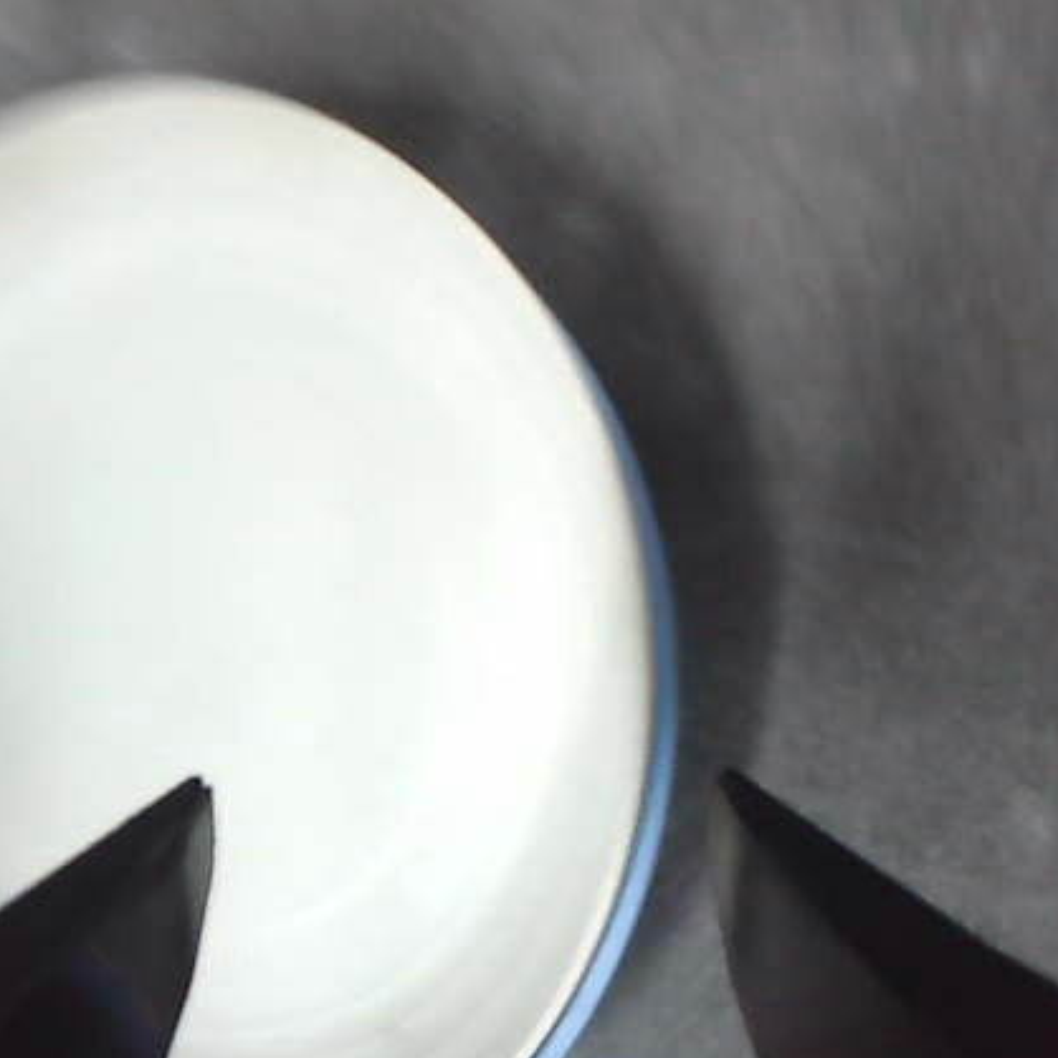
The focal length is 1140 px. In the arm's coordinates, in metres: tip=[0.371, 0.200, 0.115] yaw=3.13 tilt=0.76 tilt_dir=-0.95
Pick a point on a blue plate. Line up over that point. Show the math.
Blue plate: at (651, 697)
Spot straight below the gripper: (635, 808)
Error right in the image ≈ 0.004 m
Error up in the image ≈ 0.016 m
Image right, in the arm's axes = (cos(yaw), sin(yaw)) = (cos(3.13), sin(3.13)) = (-1.000, 0.012)
Image up, in the arm's axes = (-sin(yaw), cos(yaw)) = (-0.012, -1.000)
Move = error right × image right + error up × image up = 0.004 × (-1.000, 0.012) + 0.016 × (-0.012, -1.000) = (-0.004, -0.016) m
Goal = tip + move = (0.371, 0.200) + (-0.004, -0.016) = (0.367, 0.184) m
Distance to move = √((-0.004)² + (-0.016)²) = 0.016 m
Lined up before the move (within 0.02 m)? 0.016 < 0.02, so yes
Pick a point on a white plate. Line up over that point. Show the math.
White plate: at (160, 593)
Spot straight below the gripper: (635, 808)
Error right in the image ≈ -0.105 m
Error up in the image ≈ 0.041 m
Image right, in the arm's axes = (cos(yaw), sin(yaw)) = (cos(3.13), sin(3.13)) = (-1.000, 0.012)
Image up, in the arm's axes = (-sin(yaw), cos(yaw)) = (-0.012, -1.000)
Move = error right × image right + error up × image up = -0.105 × (-1.000, 0.012) + 0.041 × (-0.012, -1.000) = (0.105, -0.042) m
Goal = tip + move = (0.371, 0.200) + (0.105, -0.042) = (0.476, 0.158) m
Distance to move = √(0.105² + (-0.042)²) = 0.113 m
Lined up before the move (within 0.02 m)? 0.113 ≥ 0.02, so no
